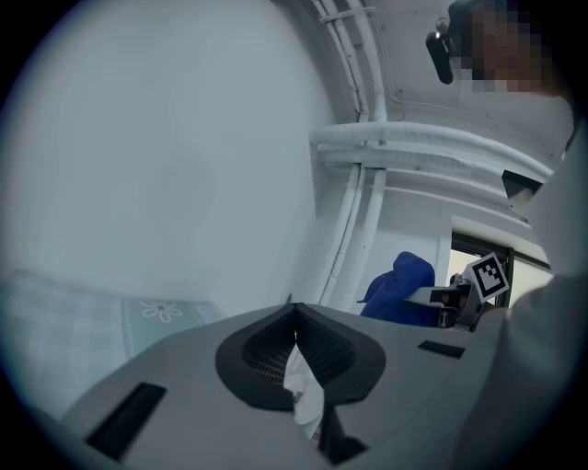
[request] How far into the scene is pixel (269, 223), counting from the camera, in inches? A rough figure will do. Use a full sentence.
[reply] The distance between the lens and pixel (269, 223) is 32 inches.
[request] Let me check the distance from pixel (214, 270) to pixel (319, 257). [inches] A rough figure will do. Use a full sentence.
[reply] The direct distance between pixel (214, 270) and pixel (319, 257) works out to 33 inches.
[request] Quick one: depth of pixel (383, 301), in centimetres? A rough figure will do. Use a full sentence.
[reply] Pixel (383, 301) sits 20 centimetres from the camera.
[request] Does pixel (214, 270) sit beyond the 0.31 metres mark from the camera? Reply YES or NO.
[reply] YES
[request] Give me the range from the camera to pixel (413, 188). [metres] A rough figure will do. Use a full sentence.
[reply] Pixel (413, 188) appears at a camera distance of 0.93 metres.
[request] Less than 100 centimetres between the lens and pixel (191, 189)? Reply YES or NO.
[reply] YES
